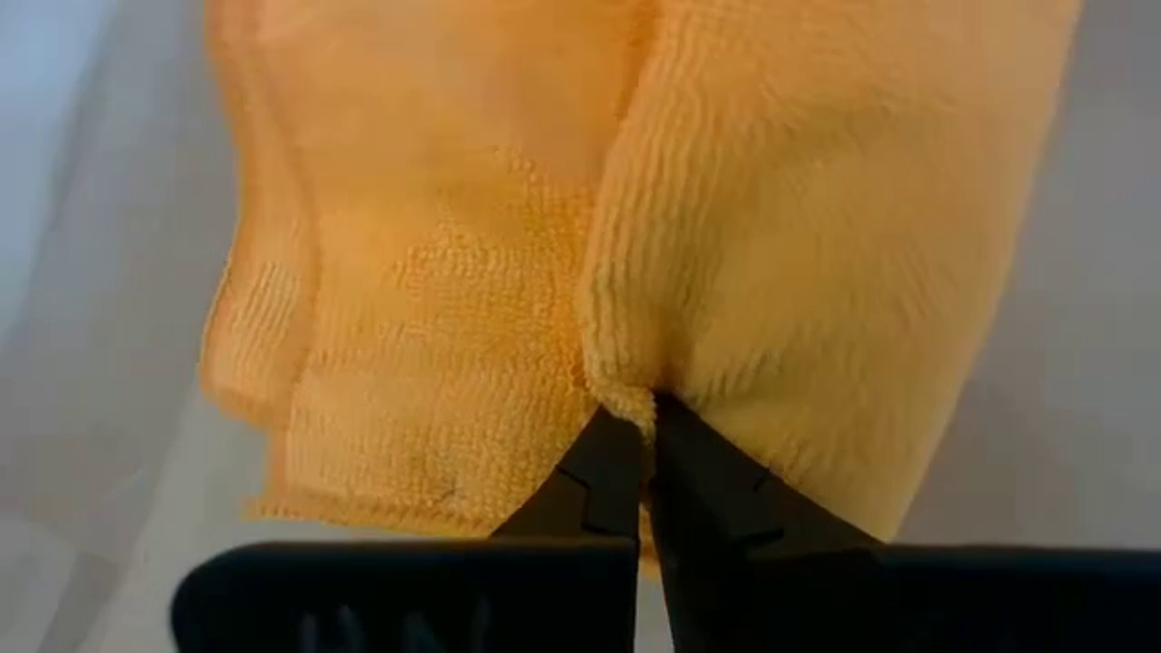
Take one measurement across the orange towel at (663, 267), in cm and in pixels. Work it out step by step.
True size ~ 14.5 cm
Edges: (229, 266), (1008, 269)
Apparent size = sqrt((1008 - 229)**2 + (269 - 266)**2) = 779 px
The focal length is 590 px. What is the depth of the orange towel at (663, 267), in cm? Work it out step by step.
Distance = focal length * true size / apparent size = 590 * 14.5 / 779 = 11.0 cm
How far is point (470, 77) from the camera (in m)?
0.112
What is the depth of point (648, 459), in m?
0.087
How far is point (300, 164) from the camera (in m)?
0.121
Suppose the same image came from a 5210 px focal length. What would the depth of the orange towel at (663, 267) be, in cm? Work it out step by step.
Distance = focal length * true size / apparent size = 5210 * 14.5 / 779 = 97.0 cm
